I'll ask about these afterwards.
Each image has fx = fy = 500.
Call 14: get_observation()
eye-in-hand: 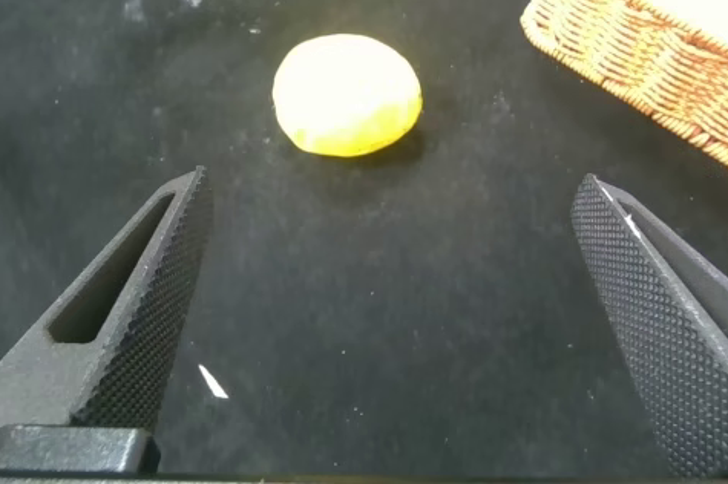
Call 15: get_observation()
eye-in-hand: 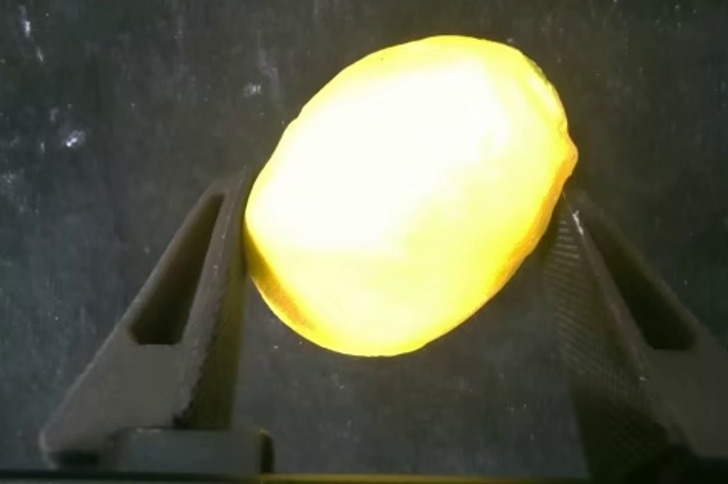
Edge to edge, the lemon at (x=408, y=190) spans 7.6 cm.
